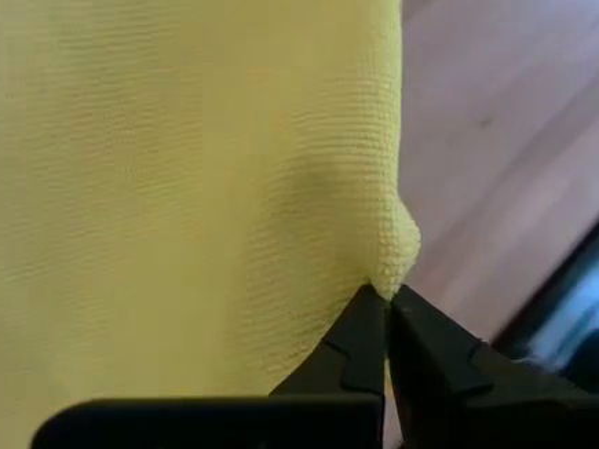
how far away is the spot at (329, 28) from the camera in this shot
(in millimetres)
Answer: 127 mm
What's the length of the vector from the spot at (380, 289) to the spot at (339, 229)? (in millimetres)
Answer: 22 mm
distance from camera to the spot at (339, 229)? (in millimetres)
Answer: 115 mm
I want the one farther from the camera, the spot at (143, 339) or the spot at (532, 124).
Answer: The spot at (532, 124)
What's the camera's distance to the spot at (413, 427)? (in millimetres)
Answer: 74 mm
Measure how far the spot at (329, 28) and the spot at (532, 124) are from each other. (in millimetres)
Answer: 147 mm
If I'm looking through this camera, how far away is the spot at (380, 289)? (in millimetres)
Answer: 98 mm
